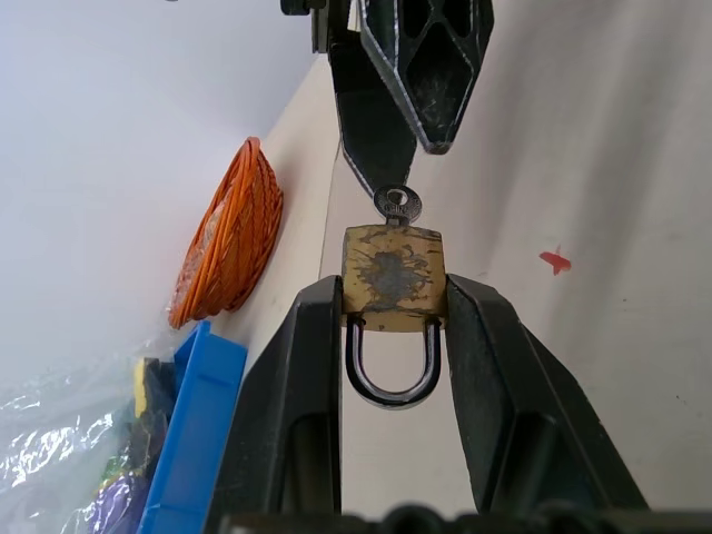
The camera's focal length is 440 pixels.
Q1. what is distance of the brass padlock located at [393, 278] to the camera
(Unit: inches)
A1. ~3.7 inches

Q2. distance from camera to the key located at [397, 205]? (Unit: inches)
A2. ~4.4 inches

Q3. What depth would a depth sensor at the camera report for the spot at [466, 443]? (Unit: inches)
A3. ~3.0 inches

